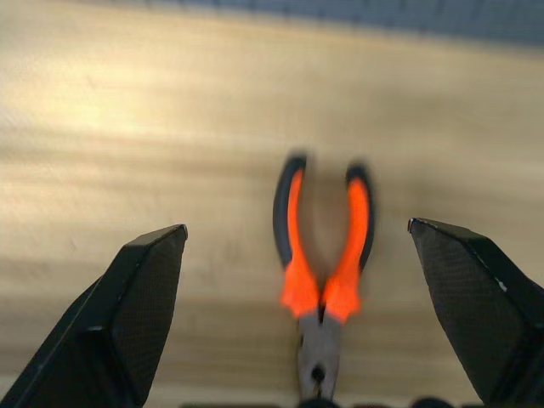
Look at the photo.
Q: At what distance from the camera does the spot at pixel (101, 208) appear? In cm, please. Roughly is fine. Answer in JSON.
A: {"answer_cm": 19}
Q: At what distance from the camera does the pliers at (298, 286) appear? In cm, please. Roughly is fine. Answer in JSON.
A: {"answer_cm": 18}
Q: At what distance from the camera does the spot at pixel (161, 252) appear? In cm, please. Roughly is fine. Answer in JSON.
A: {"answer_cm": 8}
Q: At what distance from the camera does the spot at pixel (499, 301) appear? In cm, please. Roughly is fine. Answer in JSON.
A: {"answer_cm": 7}
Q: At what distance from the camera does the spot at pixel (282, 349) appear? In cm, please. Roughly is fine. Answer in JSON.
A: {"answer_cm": 18}
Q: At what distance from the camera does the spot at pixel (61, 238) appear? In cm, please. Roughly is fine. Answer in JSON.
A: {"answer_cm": 19}
